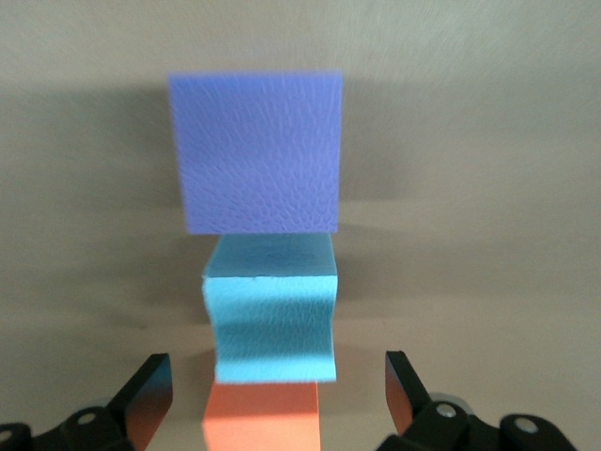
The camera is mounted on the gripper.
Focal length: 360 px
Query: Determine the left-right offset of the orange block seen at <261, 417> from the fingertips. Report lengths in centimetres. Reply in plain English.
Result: Best guess: 1.1 cm to the left.
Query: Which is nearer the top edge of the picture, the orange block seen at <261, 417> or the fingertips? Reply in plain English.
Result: The fingertips are closer to the top edge than the orange block seen at <261, 417>.
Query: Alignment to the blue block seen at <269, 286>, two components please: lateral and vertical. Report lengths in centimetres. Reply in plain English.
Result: Adjust 0.2 cm to the left and 3.8 cm up.
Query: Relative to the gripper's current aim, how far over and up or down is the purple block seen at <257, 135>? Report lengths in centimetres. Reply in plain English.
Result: About 0.5 cm to the left and 9.5 cm up.
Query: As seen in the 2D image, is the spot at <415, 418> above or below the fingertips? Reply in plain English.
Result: The spot at <415, 418> appears below the fingertips in the 2D image.
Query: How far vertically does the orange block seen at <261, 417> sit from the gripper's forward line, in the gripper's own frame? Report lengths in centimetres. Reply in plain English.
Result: Nudge it 4.6 cm down.
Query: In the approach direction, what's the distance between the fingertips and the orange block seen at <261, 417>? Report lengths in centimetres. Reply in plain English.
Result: It's 2.5 cm.
